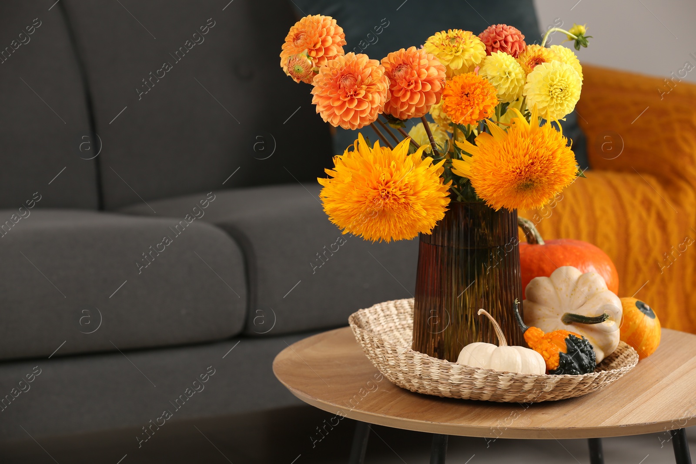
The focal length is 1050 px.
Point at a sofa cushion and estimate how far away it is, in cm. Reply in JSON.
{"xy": [301, 258], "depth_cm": 191.9}
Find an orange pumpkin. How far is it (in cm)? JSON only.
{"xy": [562, 256], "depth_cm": 139.7}
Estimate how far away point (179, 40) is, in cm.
248.6
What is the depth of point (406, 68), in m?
1.160
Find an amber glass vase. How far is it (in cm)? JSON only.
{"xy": [467, 279], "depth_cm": 122.4}
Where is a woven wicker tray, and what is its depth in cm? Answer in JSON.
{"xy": [459, 378], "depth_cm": 116.1}
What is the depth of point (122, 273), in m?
1.778
